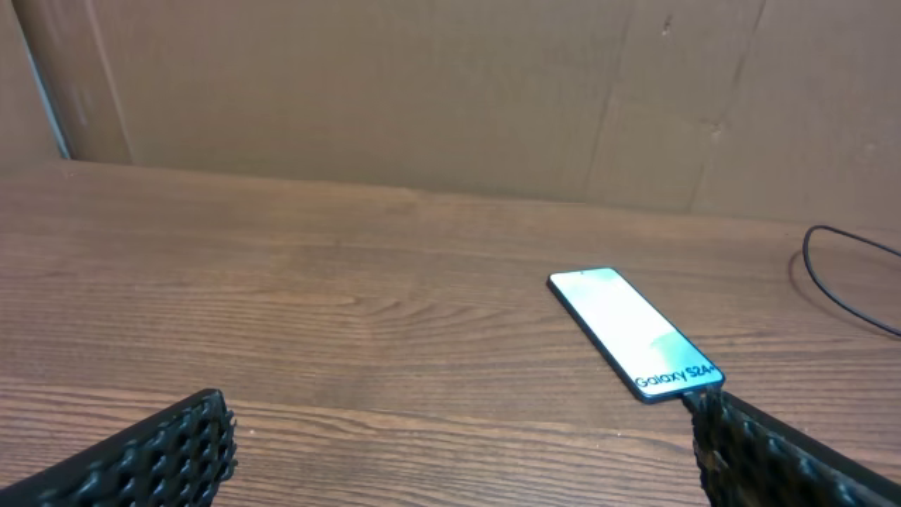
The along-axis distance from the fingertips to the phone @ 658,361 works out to 206 mm.
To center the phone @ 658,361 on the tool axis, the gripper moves 158 mm to the right and 153 mm down.
